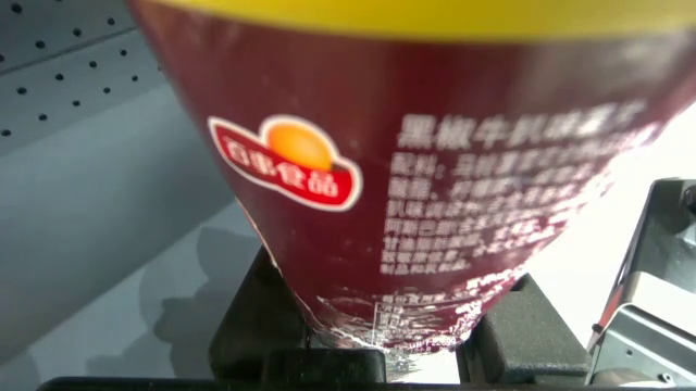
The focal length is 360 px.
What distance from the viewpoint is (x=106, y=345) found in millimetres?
186

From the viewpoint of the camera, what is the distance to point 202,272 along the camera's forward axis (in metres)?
0.219

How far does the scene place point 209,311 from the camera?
8.08 inches

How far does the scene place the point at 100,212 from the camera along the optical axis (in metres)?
0.233

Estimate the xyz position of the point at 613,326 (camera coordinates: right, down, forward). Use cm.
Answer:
(26.2, 12.5, 34.8)

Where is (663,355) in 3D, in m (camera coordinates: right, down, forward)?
(0.294, 0.145, 0.328)

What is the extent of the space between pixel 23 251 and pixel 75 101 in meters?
0.134

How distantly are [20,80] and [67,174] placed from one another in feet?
0.238

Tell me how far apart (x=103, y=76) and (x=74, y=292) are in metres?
0.183

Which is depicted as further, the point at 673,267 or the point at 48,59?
the point at 673,267

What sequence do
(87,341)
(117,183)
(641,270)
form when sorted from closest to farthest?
(87,341), (117,183), (641,270)

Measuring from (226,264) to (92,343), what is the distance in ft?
0.257

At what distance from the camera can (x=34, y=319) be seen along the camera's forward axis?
187mm

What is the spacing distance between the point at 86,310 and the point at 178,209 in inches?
3.12

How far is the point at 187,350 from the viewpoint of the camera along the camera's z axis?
7.53 inches

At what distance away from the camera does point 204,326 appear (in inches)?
7.87

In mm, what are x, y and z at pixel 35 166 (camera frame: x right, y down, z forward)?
(-223, -24, 250)

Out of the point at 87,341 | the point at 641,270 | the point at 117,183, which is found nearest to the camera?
the point at 87,341

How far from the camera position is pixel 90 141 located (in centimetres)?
27.3

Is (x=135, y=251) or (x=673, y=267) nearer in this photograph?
(x=135, y=251)

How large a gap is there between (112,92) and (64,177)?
0.091 metres

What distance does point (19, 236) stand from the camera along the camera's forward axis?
21.4 cm

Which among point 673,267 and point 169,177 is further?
point 673,267
